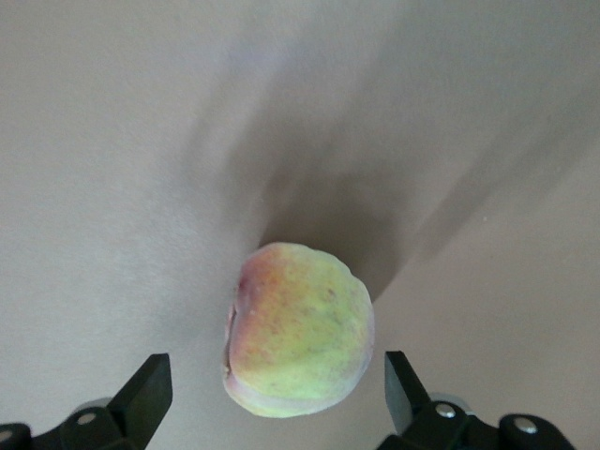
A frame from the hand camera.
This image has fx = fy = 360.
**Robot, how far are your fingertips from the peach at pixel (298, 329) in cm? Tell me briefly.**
Measured at the fingertips, my distance to the peach at pixel (298, 329) is 3.5 centimetres.

